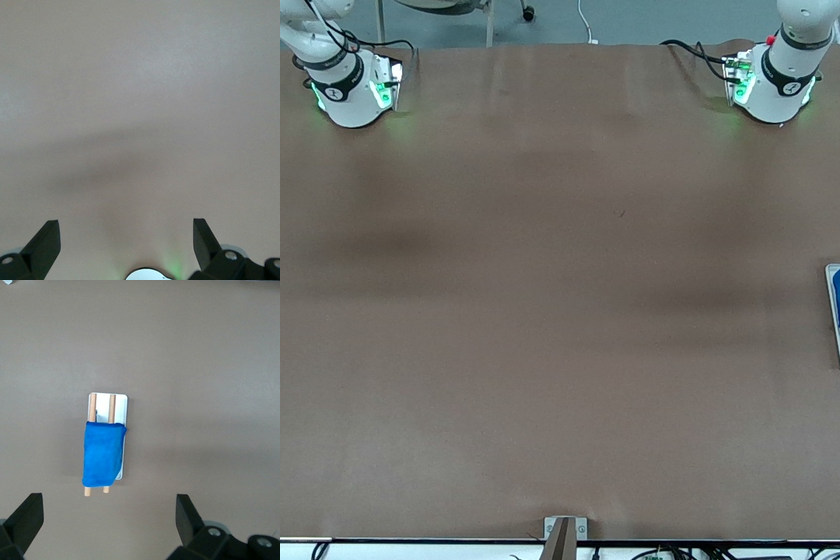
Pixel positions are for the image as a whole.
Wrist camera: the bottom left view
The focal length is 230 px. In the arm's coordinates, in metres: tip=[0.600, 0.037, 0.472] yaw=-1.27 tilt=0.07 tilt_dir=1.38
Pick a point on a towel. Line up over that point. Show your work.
Towel: at (103, 455)
Where the gripper would land: (131, 435)
Offset right in the image ≈ -0.062 m
Offset up in the image ≈ -0.034 m
Image right, in the arm's axes = (cos(yaw), sin(yaw)) = (cos(-1.27), sin(-1.27)) = (0.296, -0.955)
Image up, in the arm's axes = (-sin(yaw), cos(yaw)) = (0.955, 0.296)
Move = offset right × image right + offset up × image up = -0.062 × (0.296, -0.955) + (-0.034) × (0.955, 0.296) = (-0.051, 0.049) m
New position = tip + move = (0.600, 0.037) + (-0.051, 0.049) = (0.549, 0.086) m
Distance to move = √((-0.051)² + 0.049²) = 0.071 m
Lined up before moving (within 0.02 m)? 0.071 ≥ 0.02, so no
